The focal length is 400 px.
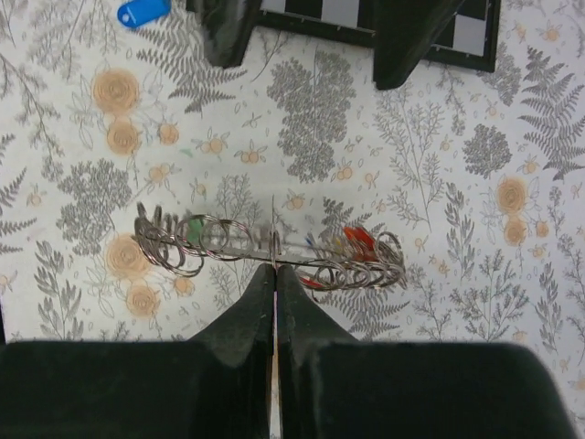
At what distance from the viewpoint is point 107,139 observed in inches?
13.47

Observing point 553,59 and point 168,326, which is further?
point 553,59

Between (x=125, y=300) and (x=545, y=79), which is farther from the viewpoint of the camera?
(x=545, y=79)

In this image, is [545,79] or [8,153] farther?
[545,79]

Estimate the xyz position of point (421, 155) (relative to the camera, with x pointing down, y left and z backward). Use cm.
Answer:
(-6.8, -13.6, -42.4)

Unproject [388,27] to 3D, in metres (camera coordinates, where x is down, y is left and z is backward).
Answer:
(-0.078, -0.039, -0.162)

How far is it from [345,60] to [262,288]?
1.119ft

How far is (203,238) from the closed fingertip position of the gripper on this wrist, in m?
0.226

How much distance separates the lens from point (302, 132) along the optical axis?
1.275ft

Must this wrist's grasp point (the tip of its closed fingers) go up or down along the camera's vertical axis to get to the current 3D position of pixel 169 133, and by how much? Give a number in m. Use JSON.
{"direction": "up", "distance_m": 0.098}

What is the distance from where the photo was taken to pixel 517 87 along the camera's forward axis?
45.4 centimetres

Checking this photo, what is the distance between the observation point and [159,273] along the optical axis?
0.356 meters

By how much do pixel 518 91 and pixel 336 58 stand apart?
0.722 ft

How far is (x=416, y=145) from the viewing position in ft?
1.383

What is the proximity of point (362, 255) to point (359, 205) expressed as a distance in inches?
2.01

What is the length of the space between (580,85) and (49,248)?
1.964ft

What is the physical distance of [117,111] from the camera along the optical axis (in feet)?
1.128

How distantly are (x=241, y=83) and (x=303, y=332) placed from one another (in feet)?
1.083

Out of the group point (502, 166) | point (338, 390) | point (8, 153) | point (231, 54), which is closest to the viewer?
point (338, 390)

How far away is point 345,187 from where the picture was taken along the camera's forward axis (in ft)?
1.319

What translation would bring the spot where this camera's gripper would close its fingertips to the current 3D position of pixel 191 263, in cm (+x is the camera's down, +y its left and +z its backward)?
(2.1, 8.8, -21.5)

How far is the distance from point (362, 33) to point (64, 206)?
317mm

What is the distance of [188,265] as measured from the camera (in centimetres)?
36.3

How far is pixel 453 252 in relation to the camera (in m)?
0.436

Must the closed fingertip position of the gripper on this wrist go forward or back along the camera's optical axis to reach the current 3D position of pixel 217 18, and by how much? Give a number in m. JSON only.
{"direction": "back", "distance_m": 0.032}

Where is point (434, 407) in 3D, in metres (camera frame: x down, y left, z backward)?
(0.015, -0.011, -0.031)

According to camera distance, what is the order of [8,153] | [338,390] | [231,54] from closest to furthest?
[338,390], [231,54], [8,153]
